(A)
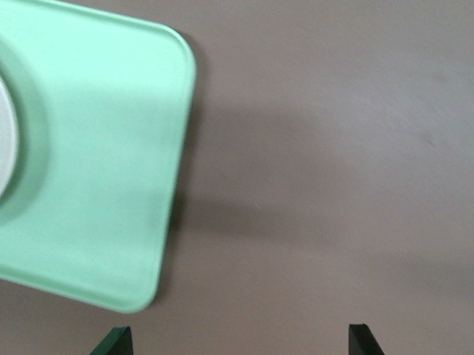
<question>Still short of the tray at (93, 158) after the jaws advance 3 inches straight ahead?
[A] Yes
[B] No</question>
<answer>[A]</answer>
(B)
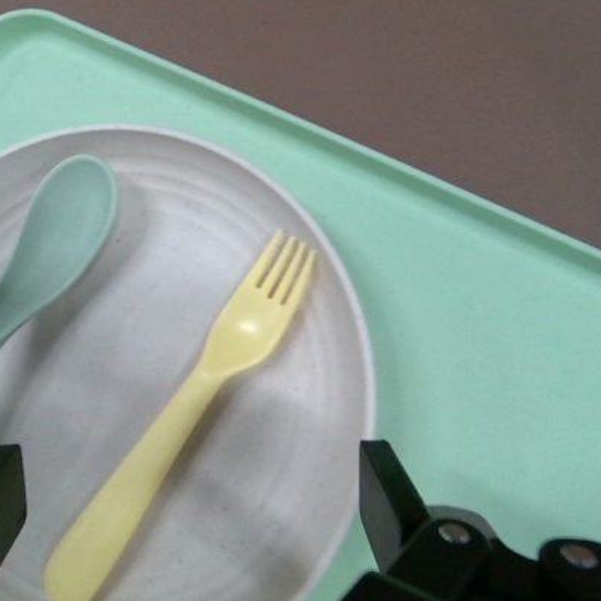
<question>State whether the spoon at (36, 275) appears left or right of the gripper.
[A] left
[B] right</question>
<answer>[A]</answer>
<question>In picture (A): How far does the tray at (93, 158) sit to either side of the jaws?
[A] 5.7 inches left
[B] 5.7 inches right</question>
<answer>[A]</answer>
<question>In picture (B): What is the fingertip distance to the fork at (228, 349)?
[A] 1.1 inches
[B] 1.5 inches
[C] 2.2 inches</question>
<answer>[C]</answer>
